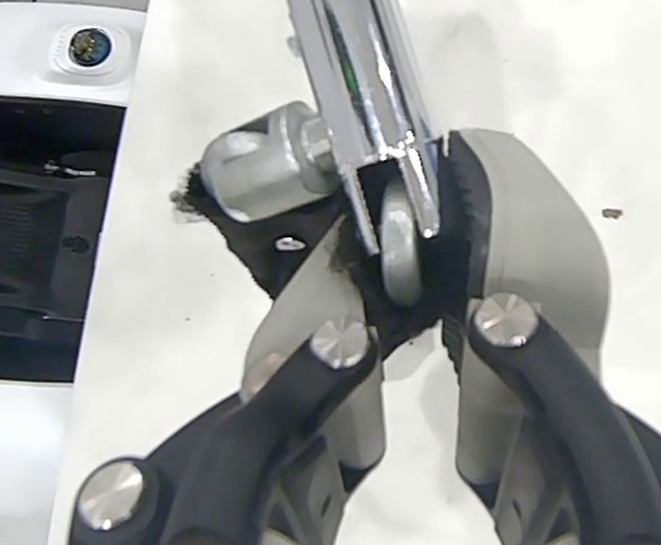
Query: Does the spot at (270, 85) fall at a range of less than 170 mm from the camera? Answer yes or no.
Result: no
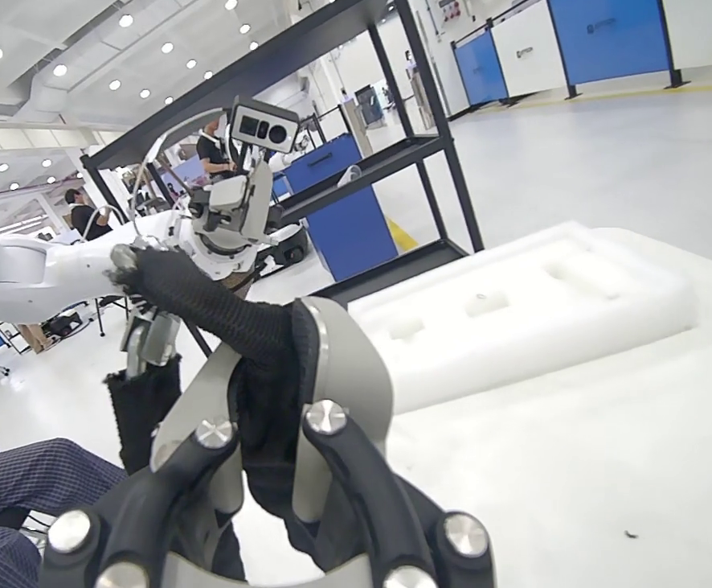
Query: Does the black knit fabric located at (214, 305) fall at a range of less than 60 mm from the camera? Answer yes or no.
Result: no
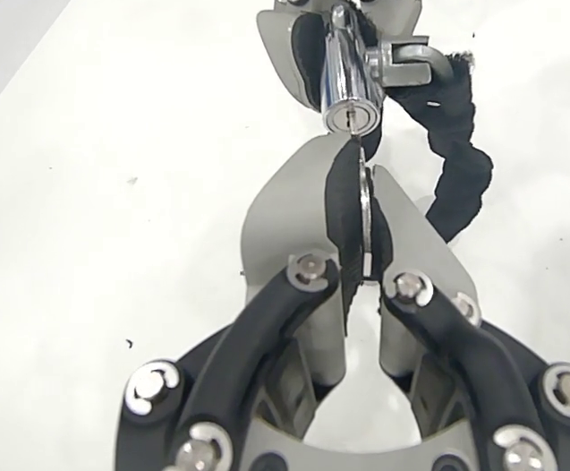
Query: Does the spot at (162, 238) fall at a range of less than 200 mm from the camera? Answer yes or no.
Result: no
